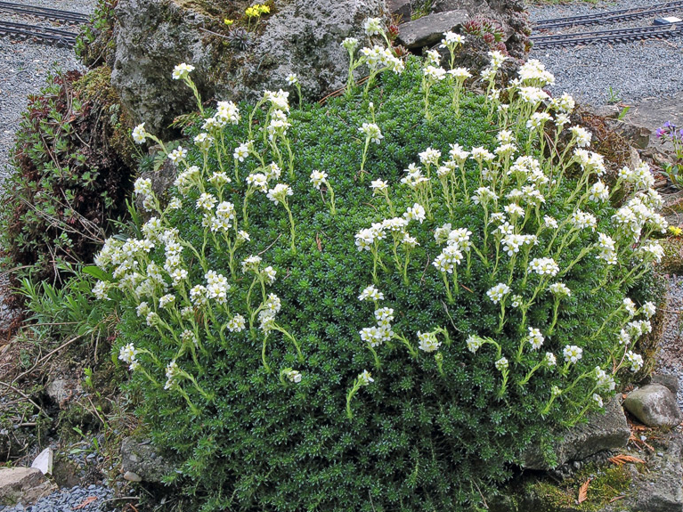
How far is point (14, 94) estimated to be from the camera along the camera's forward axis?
27.3ft

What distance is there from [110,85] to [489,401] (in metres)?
3.43

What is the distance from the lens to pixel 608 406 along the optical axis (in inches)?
124

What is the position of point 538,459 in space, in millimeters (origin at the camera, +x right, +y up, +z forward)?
(828, -858, 2884)

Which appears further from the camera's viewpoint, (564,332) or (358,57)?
(358,57)

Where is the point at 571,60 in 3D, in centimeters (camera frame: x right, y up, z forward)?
(313, 267, 940)

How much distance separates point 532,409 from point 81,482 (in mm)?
2104

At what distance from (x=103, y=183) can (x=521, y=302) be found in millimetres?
3299

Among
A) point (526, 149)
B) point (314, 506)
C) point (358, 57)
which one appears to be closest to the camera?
point (314, 506)

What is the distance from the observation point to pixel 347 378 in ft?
9.20

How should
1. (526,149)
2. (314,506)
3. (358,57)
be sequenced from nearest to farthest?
(314,506) < (526,149) < (358,57)

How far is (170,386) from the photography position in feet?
9.11

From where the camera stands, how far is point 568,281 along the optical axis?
2.95m

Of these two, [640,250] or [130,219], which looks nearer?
[640,250]

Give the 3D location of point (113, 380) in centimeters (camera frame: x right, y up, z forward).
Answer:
(-121, -66, 366)

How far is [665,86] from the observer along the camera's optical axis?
346 inches

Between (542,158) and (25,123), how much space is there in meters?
3.64

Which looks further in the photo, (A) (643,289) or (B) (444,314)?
(A) (643,289)

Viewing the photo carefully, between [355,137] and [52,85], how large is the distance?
2.82 m

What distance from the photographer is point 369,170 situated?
3.52m

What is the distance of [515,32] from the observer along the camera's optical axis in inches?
204

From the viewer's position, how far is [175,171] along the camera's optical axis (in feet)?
13.3

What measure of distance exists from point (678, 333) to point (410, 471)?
2.54 metres
